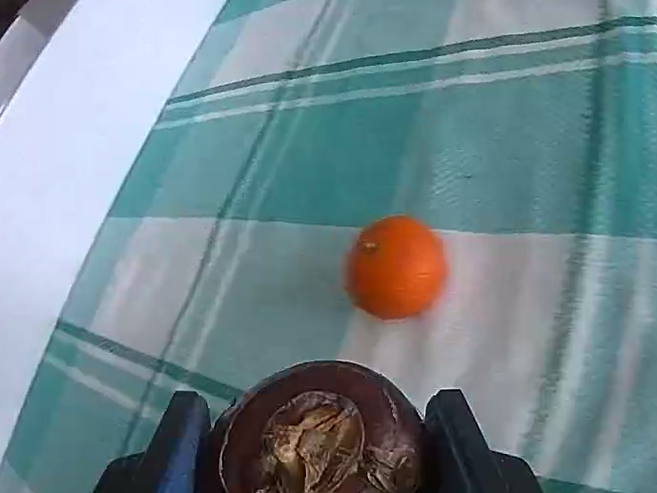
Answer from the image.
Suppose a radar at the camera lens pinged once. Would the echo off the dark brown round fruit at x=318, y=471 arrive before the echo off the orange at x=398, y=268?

yes

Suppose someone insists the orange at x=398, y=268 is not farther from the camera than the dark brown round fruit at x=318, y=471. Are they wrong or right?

wrong

